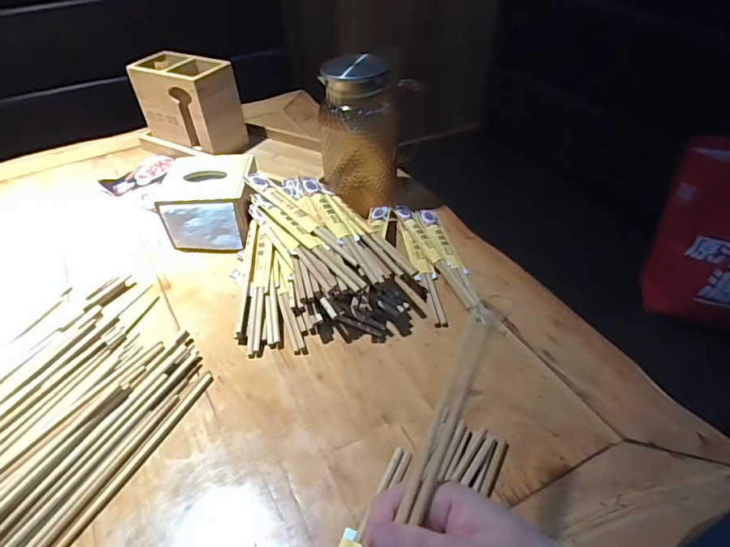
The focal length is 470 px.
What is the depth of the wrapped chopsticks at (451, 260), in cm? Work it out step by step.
Edges: (427, 209), (476, 301)
Real span ~ 14.6 cm
Span in pixels = sqrt((476 - 427)**2 + (301 - 209)**2) = 104 px
Distance = focal length * real span / span in pixels = 470 * 14.6 / 104 = 66.0 cm
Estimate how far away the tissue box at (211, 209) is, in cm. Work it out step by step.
Edges: (153, 202), (248, 202)
Real span ~ 14.3 cm
Span in pixels = 248 - 153 = 95 px
Distance = focal length * real span / span in pixels = 470 * 14.3 / 95 = 70.7 cm
